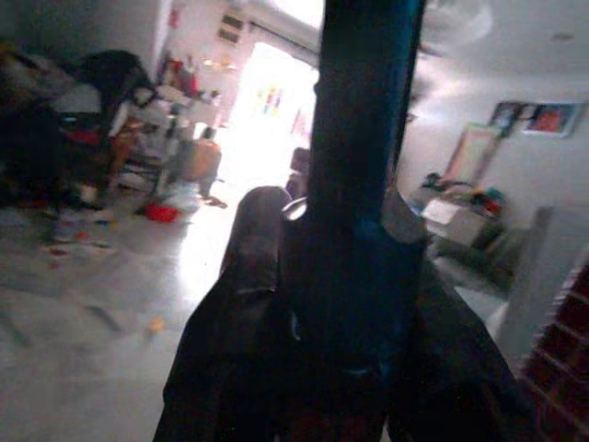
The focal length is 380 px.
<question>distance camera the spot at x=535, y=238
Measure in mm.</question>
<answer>approximately 870 millimeters</answer>
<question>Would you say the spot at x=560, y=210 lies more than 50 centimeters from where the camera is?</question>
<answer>yes</answer>
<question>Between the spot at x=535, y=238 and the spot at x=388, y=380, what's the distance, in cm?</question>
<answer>approximately 97.2 centimeters</answer>
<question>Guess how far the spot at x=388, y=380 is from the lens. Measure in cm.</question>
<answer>approximately 6.0 centimeters</answer>
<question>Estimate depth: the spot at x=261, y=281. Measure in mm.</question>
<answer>approximately 65 millimeters</answer>
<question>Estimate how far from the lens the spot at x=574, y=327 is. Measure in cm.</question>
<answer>approximately 55.9 centimeters</answer>
